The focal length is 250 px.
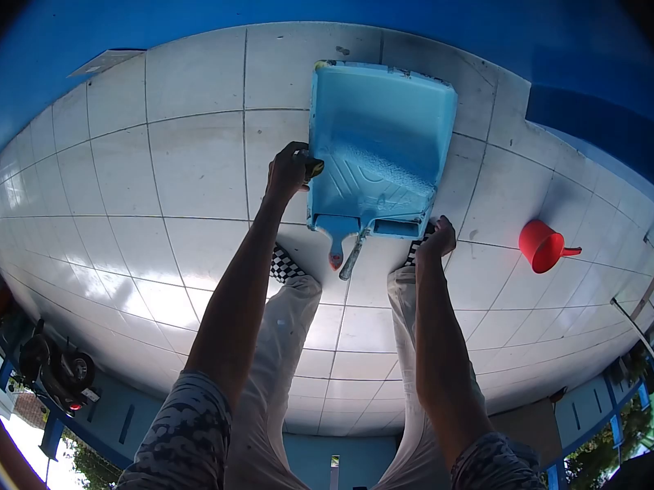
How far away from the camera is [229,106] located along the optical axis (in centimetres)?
50.0

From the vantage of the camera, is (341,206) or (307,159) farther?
(341,206)

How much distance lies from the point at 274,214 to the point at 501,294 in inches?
35.70

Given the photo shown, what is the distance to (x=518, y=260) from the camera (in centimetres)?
70.1

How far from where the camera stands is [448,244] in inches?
19.37

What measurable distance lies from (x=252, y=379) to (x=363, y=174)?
1.615 feet

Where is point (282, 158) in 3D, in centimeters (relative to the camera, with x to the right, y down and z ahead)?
(-8.2, -16.2, 44.5)

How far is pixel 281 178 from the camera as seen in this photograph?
41.5cm

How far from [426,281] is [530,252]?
57.4cm

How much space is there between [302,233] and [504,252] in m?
0.670

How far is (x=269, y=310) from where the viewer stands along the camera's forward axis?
59.1cm

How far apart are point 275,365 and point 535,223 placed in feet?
2.934

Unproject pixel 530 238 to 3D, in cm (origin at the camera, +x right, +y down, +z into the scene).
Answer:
(69.3, -3.0, 65.1)

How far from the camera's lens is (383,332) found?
910 mm

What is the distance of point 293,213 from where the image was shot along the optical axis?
690 millimetres

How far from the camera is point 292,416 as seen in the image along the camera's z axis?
1.647 metres

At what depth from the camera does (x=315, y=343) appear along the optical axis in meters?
1.017

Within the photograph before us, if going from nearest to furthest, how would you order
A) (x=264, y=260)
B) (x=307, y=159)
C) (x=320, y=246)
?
(x=264, y=260)
(x=307, y=159)
(x=320, y=246)

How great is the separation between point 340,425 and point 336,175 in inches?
84.32

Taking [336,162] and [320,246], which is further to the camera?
[320,246]

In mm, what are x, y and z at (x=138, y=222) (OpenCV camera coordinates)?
(-648, -86, 688)

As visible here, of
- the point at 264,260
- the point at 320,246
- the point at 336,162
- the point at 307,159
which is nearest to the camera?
the point at 264,260
